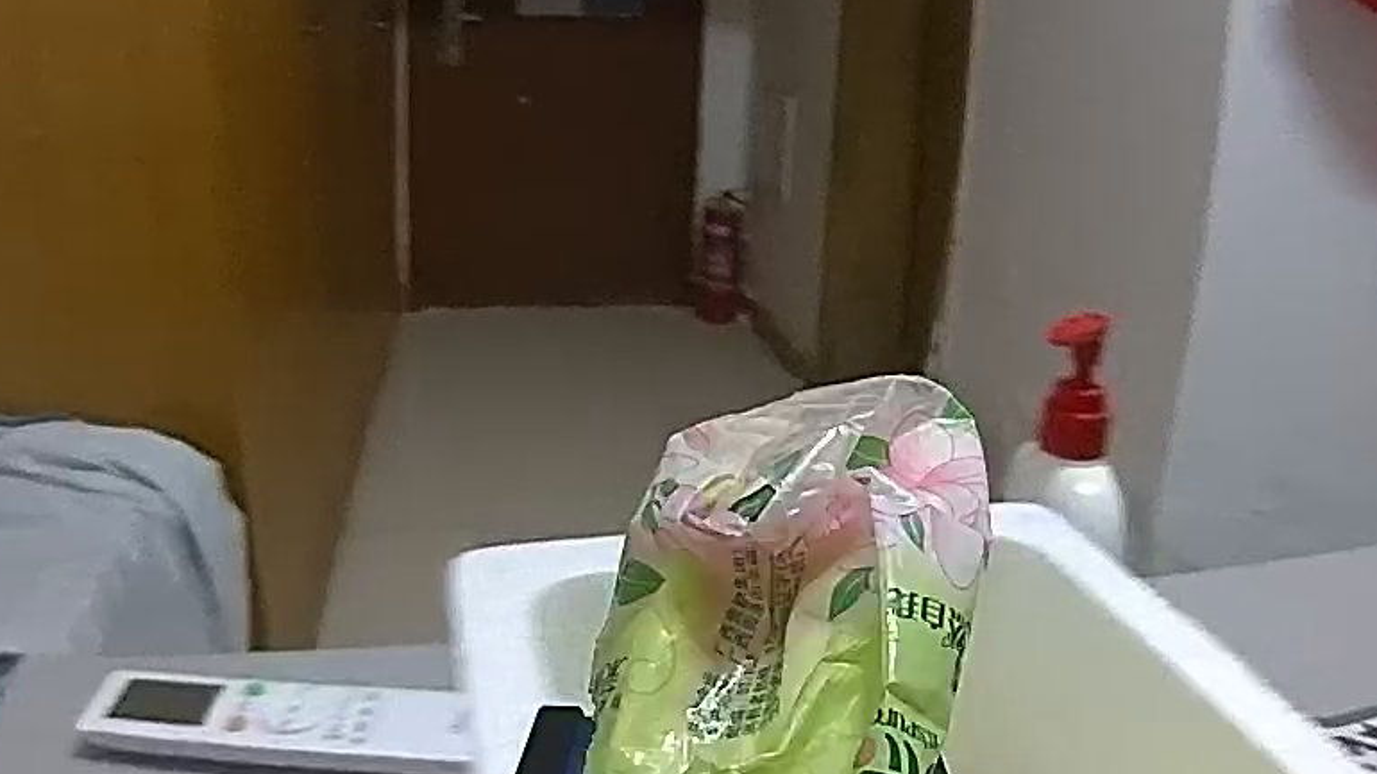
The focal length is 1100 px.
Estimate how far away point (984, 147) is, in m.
2.040
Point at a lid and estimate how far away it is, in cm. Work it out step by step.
Location: (1079, 412)
Opposite edges: (1073, 460), (1075, 313)
Size in the image = √((1075 - 1073)² + (460 - 313)²) = 147 px
True size ≈ 5.4 cm
Depth = focal length · true size / size in the image = 1100 · 5.4 / 147 = 40.4 cm
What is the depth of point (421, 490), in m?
2.481
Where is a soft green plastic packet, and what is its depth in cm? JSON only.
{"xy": [782, 646], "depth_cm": 11.2}
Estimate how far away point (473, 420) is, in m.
2.899
